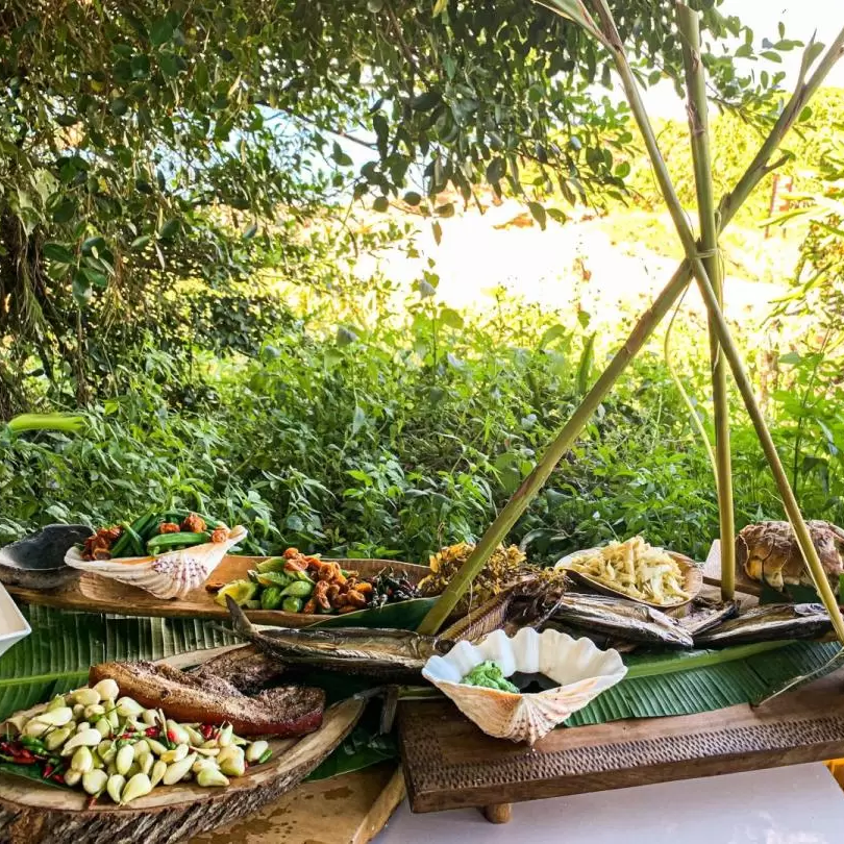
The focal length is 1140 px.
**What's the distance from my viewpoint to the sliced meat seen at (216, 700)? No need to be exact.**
1.2 m

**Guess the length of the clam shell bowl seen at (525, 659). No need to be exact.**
0.2 m

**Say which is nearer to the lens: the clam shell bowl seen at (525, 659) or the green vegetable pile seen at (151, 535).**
the clam shell bowl

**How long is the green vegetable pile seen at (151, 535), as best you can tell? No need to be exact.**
0.2 m

